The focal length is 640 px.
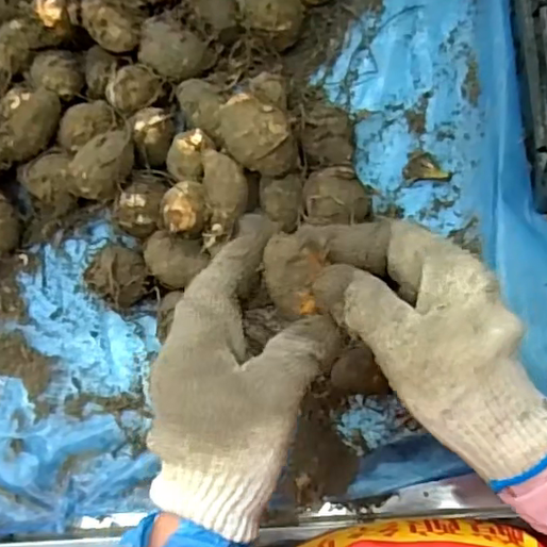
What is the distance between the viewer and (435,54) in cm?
48.4

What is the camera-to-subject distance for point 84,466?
467 millimetres

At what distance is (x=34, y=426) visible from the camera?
18.72 inches

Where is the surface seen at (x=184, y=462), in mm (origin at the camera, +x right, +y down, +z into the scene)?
(-41, 87, 292)

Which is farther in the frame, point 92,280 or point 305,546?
point 92,280

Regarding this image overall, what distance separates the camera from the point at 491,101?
456mm

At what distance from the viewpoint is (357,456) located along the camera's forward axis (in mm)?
437

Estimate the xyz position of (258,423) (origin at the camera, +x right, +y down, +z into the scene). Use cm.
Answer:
(-0.7, 7.0, 29.6)

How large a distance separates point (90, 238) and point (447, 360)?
31.6 centimetres

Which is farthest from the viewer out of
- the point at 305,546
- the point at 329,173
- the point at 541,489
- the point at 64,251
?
the point at 64,251

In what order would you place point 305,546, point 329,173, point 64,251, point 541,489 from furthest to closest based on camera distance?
point 64,251, point 329,173, point 305,546, point 541,489

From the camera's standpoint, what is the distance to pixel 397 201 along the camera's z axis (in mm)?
468

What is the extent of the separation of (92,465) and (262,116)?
0.28 meters

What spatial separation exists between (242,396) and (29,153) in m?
0.28

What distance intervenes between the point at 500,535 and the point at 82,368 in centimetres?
31.3

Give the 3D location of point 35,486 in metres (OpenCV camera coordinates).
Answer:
(-0.174, 0.157, 0.468)

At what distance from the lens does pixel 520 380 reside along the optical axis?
0.29 metres

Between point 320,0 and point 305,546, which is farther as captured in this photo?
point 320,0

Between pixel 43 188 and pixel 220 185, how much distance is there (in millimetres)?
141

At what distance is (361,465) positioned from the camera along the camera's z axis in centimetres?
43.3

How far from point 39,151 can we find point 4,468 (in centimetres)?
23.3

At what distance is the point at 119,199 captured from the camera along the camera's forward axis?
458 millimetres

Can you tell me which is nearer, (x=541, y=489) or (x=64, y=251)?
(x=541, y=489)
